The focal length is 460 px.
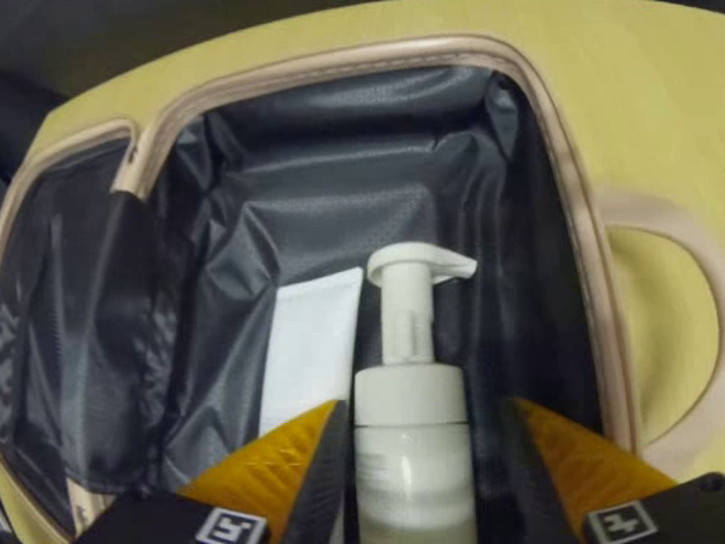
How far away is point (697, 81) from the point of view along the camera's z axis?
0.970 feet

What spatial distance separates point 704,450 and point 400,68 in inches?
11.71

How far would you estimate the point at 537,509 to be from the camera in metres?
0.081

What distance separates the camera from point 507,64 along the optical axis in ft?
0.711

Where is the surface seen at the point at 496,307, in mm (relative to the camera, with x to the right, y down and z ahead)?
(67, 20, 224)

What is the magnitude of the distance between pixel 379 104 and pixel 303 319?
5.53 inches

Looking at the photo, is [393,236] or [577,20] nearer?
[393,236]

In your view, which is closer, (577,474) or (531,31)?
(577,474)

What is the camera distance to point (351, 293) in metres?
0.231

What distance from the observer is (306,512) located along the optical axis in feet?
0.289

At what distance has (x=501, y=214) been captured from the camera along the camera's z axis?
24.0cm

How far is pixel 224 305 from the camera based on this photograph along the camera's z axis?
0.850ft

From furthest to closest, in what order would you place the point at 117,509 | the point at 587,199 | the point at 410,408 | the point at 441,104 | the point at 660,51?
1. the point at 660,51
2. the point at 441,104
3. the point at 587,199
4. the point at 410,408
5. the point at 117,509

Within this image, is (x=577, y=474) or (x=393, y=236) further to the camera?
(x=393, y=236)

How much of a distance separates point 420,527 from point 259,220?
0.713ft

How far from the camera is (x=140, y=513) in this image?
0.072 meters

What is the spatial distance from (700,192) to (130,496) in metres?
0.352

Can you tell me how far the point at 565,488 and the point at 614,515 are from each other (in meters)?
0.020

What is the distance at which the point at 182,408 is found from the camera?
0.771ft

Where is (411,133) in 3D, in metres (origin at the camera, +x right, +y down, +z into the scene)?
(0.029, -0.096, 0.270)

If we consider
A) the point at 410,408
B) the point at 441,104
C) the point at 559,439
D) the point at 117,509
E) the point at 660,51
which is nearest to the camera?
the point at 117,509

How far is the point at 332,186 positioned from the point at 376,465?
195 mm

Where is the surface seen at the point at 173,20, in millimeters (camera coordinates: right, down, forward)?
(-250, -354, 473)
